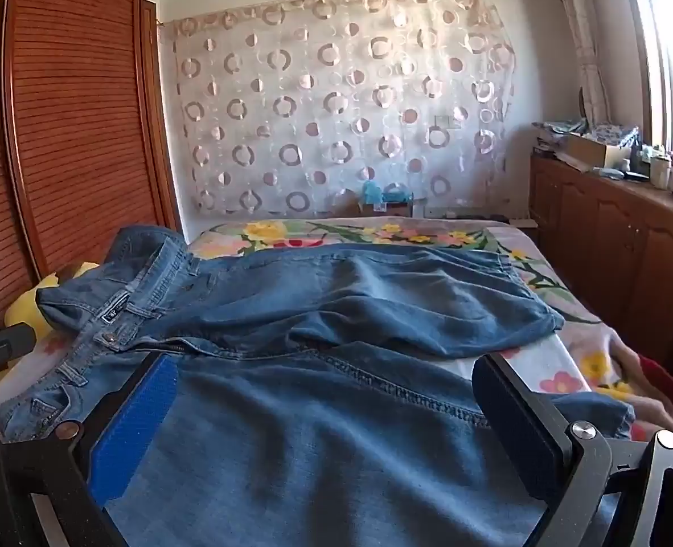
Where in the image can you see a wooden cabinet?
(647, 254)

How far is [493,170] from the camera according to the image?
74.87 inches

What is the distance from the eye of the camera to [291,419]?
15.4 centimetres

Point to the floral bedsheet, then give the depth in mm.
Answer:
(385, 231), 1303 mm

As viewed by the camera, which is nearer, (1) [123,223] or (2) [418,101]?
(1) [123,223]

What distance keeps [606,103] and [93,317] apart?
2200 mm

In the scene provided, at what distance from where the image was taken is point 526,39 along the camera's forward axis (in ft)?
5.218

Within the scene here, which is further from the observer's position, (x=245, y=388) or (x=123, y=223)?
(x=123, y=223)

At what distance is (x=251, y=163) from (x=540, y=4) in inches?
84.65

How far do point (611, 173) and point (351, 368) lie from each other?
1.562 m

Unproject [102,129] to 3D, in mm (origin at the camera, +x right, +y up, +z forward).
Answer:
(-826, 502, 992)

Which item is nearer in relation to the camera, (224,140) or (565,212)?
(565,212)

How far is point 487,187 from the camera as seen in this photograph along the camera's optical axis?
1.942 metres

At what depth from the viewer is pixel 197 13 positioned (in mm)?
1769

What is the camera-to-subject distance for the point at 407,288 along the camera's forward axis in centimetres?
26.4

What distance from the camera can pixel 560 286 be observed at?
71.9 centimetres

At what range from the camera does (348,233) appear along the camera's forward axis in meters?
1.283

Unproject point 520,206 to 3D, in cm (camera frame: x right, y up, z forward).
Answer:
(112.0, 39.6, 195.0)

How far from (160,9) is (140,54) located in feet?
3.977
